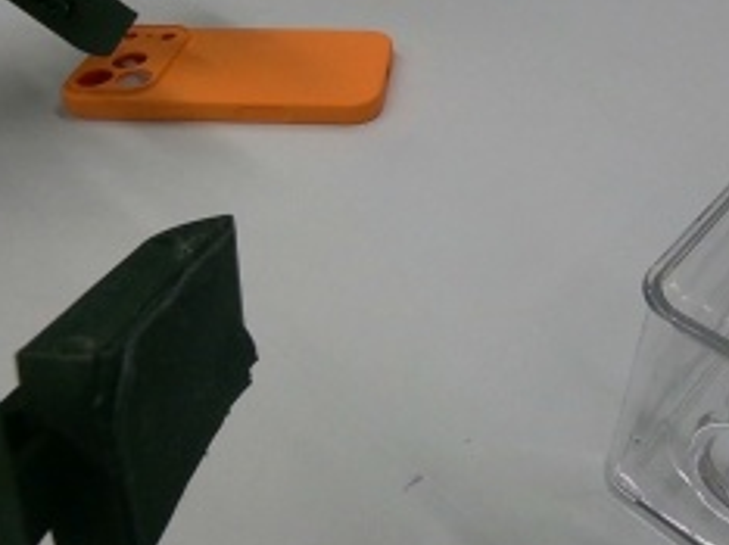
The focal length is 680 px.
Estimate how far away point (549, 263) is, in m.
0.24
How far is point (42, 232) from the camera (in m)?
0.26
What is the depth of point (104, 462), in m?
0.06
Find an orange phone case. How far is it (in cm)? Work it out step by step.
Pixel: (182, 73)
Endpoints: (76, 71), (388, 77)
Size in the image = √((388 − 76)² + (77 − 71)²) = 312 px
Real size ≈ 15.3 cm
Distance from the camera = focal length × real size / size in the image = 680 × 15.3 / 312 = 33.3 cm
